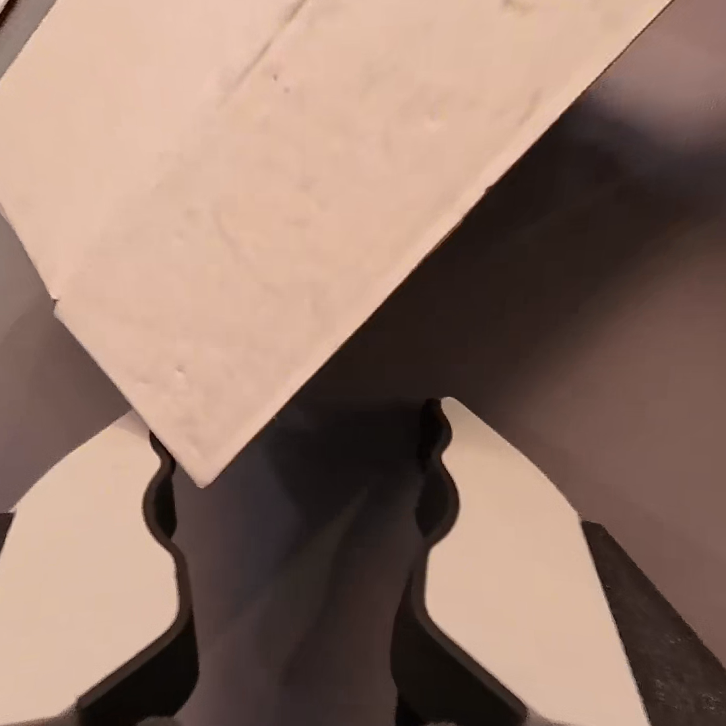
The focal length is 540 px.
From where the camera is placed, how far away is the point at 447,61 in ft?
0.35

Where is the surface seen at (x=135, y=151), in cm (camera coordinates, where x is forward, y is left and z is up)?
(11.8, 5.0, 4.4)

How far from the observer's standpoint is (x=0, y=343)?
8.43 inches

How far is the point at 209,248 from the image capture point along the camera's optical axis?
10.6cm

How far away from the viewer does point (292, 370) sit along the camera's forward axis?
99 mm

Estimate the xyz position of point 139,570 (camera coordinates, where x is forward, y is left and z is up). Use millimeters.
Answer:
(73, 33, -30)

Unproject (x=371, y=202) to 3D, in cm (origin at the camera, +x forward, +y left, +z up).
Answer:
(10.3, 0.0, 2.8)

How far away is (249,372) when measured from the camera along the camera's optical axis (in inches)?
3.96

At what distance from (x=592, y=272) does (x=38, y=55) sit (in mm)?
153

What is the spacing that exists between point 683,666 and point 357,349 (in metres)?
0.11

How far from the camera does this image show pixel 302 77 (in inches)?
4.31

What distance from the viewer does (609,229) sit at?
151 mm

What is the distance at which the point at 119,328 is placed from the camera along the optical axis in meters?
0.11

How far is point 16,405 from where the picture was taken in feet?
0.66
